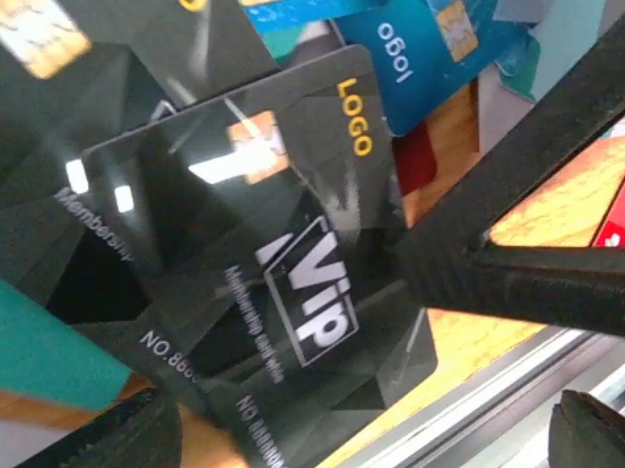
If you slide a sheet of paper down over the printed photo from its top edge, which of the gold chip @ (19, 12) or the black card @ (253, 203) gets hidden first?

the gold chip

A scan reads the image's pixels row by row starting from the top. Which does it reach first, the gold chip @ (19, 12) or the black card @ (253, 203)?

the gold chip

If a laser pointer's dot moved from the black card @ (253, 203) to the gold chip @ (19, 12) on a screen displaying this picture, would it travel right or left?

left

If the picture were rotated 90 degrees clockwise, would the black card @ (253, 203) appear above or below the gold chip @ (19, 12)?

below

